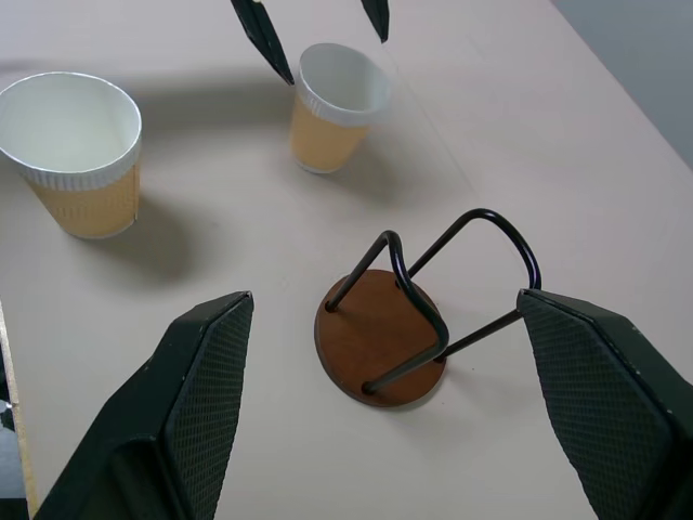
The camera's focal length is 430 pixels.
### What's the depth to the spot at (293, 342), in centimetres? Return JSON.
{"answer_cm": 30.5}

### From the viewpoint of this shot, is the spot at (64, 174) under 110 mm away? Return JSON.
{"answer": false}

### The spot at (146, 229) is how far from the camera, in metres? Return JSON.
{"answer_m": 0.310}

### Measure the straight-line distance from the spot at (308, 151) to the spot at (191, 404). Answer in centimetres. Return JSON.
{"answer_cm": 31.2}

